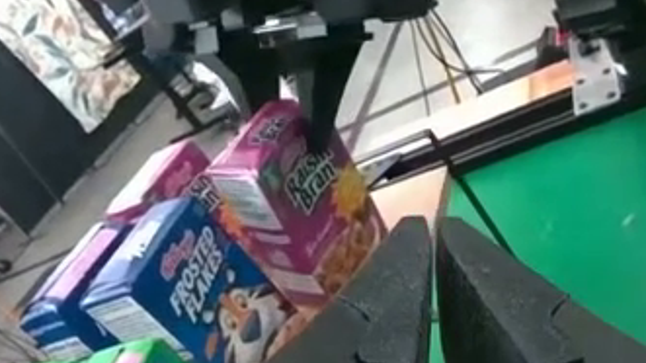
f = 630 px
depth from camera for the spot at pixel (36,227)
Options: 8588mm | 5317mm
5317mm
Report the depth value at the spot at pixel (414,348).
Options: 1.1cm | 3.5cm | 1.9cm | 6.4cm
6.4cm
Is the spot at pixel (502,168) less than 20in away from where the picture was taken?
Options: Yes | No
No
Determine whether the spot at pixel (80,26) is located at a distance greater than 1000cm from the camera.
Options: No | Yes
No
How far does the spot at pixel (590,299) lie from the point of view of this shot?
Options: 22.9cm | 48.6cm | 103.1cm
48.6cm
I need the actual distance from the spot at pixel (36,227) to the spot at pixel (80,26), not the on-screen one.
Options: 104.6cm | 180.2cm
180.2cm
